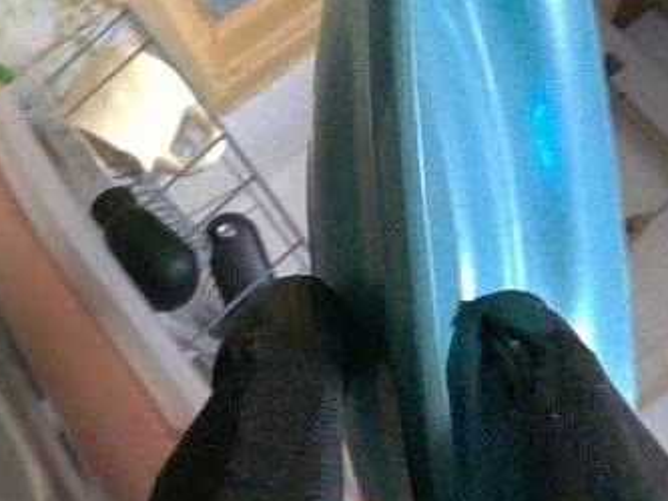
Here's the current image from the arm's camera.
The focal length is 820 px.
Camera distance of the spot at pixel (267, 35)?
792 millimeters
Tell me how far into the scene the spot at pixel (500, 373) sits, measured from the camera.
80 millimeters
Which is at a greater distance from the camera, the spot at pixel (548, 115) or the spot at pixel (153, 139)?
The spot at pixel (153, 139)
